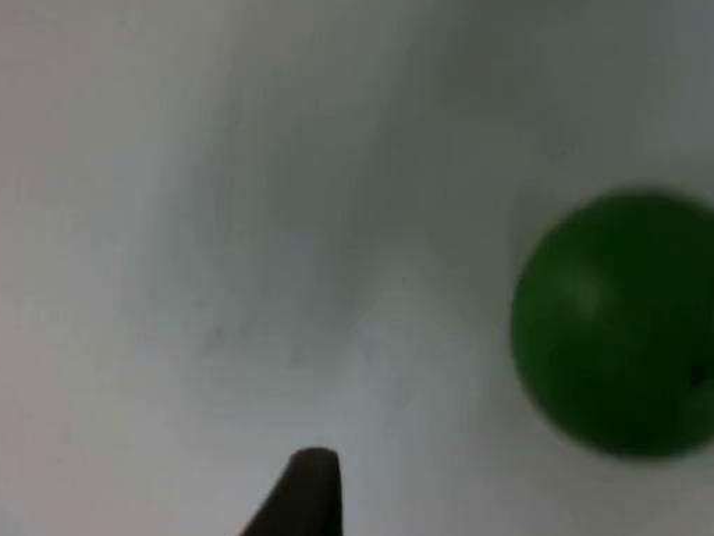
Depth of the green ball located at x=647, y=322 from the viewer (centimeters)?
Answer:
It's 13.1 centimeters away.
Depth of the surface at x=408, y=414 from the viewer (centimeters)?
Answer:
It's 16.7 centimeters away.
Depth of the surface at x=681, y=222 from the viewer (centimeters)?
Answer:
It's 13.8 centimeters away.
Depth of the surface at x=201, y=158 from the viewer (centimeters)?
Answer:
It's 15.8 centimeters away.
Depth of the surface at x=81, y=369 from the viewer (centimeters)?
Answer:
It's 16.2 centimeters away.
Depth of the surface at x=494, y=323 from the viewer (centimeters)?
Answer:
It's 16.5 centimeters away.
